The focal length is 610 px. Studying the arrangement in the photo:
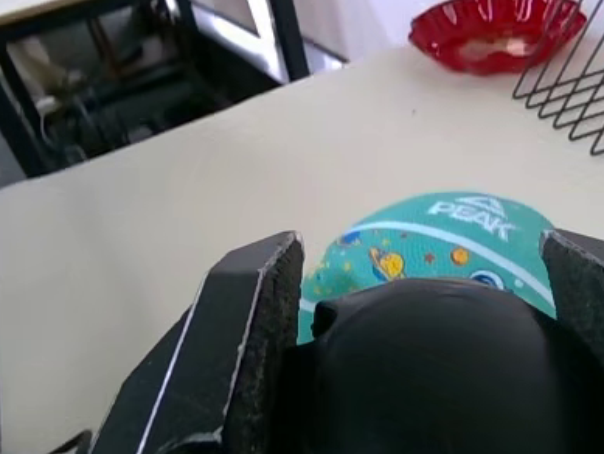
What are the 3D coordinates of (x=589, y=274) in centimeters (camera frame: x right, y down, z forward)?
(3.8, 0.6, 7.6)

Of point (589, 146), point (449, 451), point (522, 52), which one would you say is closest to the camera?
point (449, 451)

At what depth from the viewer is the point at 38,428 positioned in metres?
0.465

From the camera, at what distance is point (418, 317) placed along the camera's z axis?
0.076m

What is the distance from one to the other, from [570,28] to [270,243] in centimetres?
74.3

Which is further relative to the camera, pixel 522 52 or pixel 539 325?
pixel 522 52

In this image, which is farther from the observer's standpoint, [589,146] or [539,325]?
[589,146]

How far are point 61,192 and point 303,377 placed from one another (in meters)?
0.731

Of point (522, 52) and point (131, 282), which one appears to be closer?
point (131, 282)

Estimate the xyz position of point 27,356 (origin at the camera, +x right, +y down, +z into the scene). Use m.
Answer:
(-0.228, 0.108, 0.528)

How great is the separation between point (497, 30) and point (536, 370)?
2.823 ft

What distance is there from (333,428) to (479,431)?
0.053ft

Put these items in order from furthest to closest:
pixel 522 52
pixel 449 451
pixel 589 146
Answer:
pixel 522 52, pixel 589 146, pixel 449 451

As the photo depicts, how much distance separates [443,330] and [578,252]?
0.023 meters

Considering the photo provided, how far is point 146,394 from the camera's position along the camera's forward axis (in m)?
0.064

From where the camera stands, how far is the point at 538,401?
6.6 cm

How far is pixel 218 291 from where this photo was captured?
7.4 cm

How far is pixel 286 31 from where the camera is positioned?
1587 mm

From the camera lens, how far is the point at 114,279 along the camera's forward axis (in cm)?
58.5

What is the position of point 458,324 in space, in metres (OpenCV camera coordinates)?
(0.020, 0.012, 0.075)

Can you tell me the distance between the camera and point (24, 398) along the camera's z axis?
0.491 metres

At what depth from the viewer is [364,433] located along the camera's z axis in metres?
0.066

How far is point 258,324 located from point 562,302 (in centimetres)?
4.5
